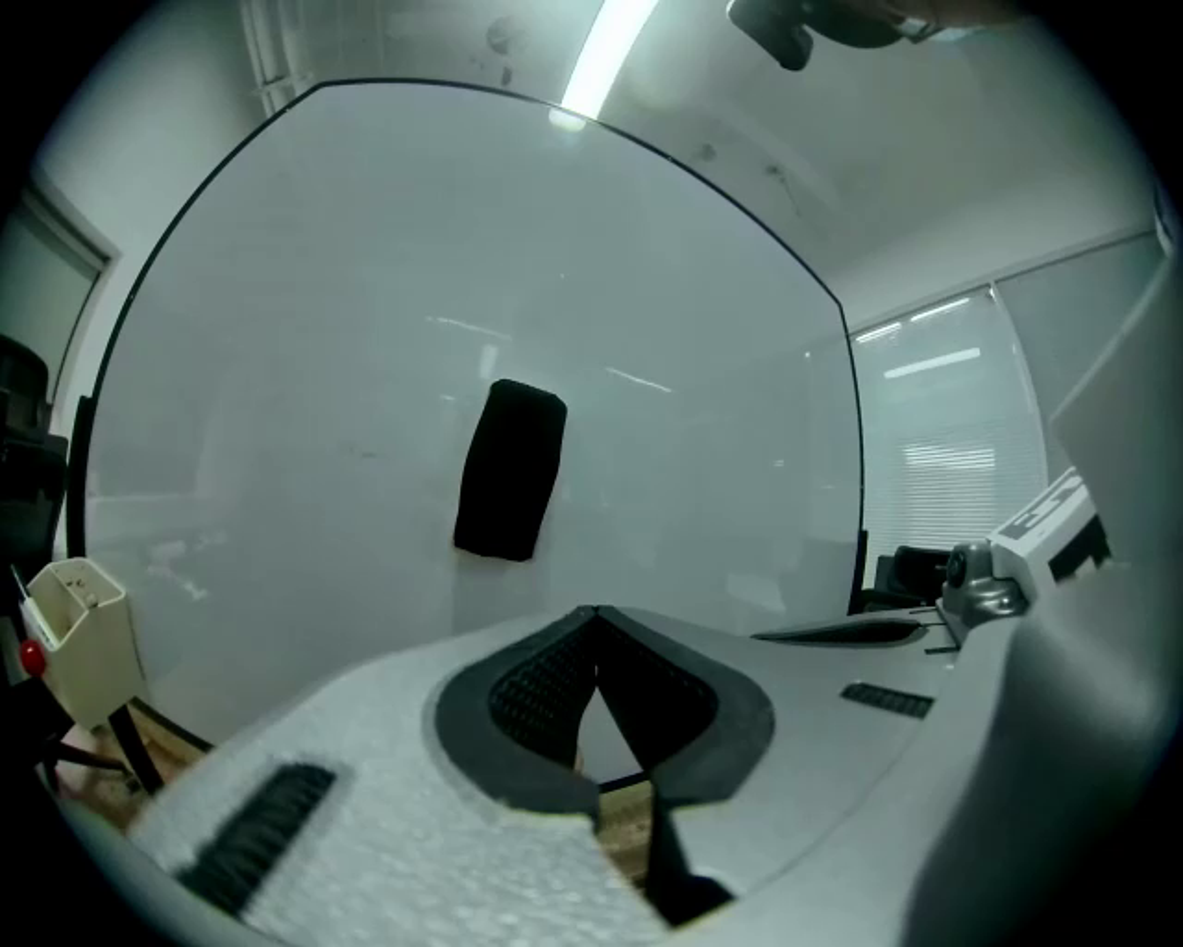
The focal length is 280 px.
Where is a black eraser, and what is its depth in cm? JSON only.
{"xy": [511, 465], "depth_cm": 17.5}
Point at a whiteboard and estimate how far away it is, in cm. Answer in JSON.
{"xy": [400, 248], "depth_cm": 15.5}
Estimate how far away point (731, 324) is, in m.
0.291
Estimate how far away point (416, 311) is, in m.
0.162
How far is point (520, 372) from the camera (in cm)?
19.1
